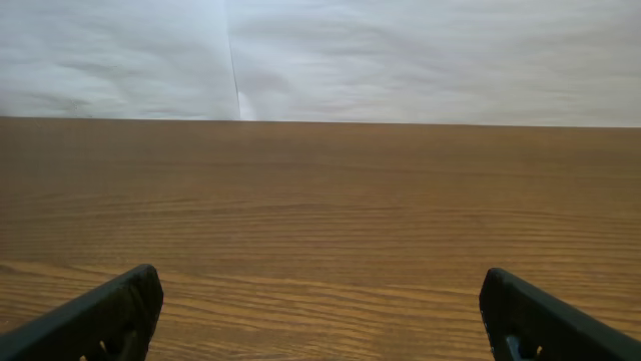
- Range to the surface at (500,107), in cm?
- 57.9 centimetres
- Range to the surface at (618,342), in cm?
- 5.6 centimetres
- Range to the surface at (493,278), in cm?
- 8.9 centimetres
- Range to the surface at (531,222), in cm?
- 37.2 centimetres
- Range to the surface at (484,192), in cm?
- 42.4 centimetres
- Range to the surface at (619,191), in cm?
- 41.7 centimetres
